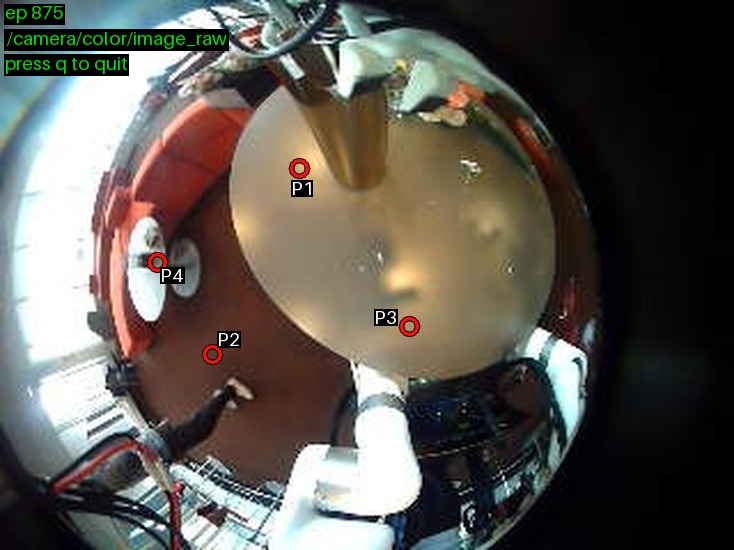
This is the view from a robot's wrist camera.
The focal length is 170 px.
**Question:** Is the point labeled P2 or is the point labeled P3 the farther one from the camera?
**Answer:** The point labeled P2.

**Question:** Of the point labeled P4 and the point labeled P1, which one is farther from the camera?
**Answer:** The point labeled P4.

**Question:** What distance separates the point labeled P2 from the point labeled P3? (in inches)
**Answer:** 72.3 in.

